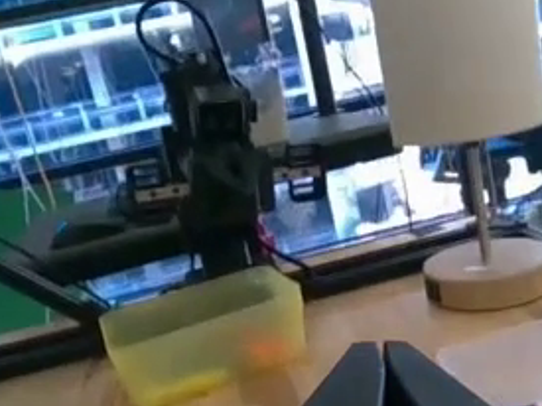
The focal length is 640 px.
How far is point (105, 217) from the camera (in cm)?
111.4
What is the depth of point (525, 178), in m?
3.582
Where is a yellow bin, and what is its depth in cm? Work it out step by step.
Position in the image: (219, 332)
Edge pixels: (115, 365), (302, 307)
Size in the image = sqrt((302 - 115)^2 + (365 - 307)^2) = 196 px
True size ≈ 17.5 cm
Depth = focal length * true size / size in the image = 640 * 17.5 / 196 = 57.1 cm
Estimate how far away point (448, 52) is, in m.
0.571
